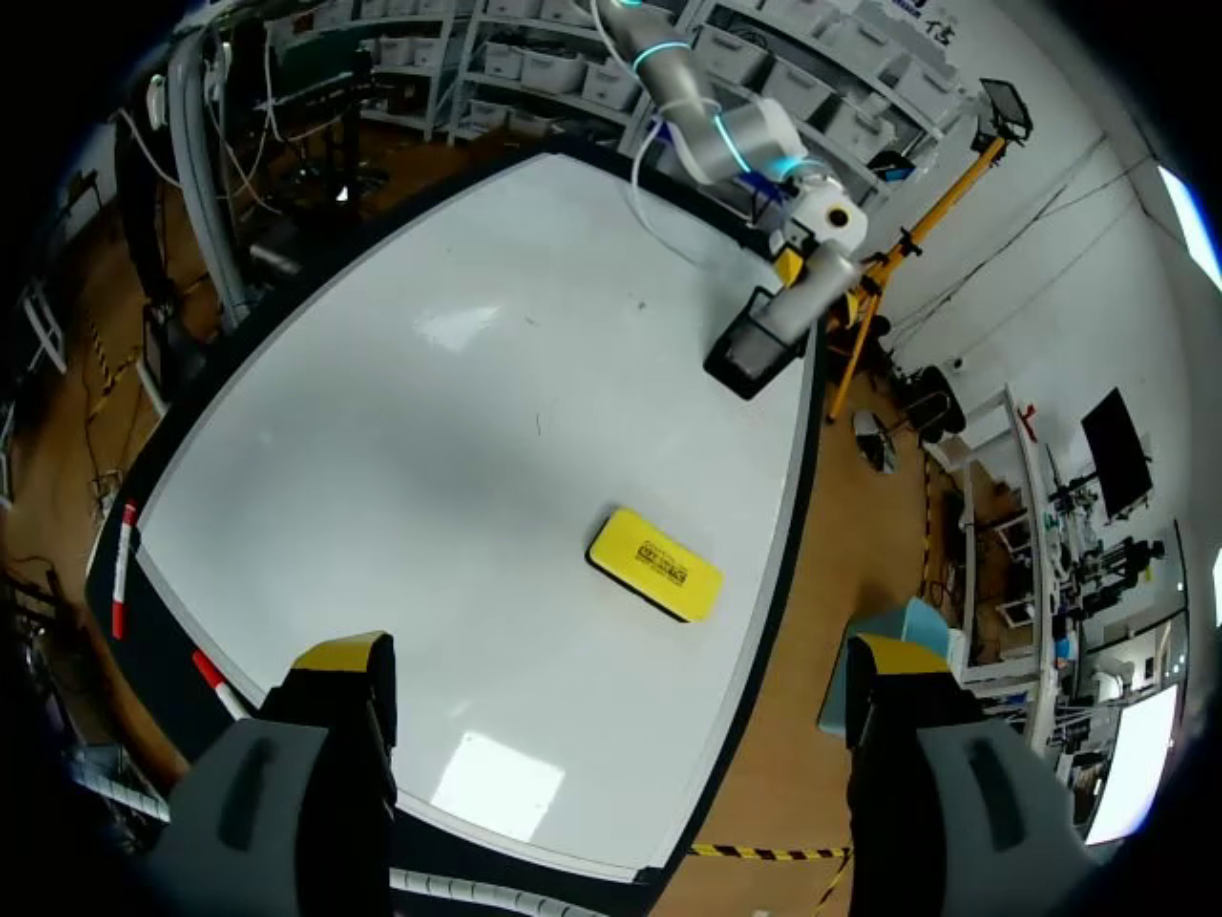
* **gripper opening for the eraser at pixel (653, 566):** 5.3cm
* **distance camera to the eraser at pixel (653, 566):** 31.5cm
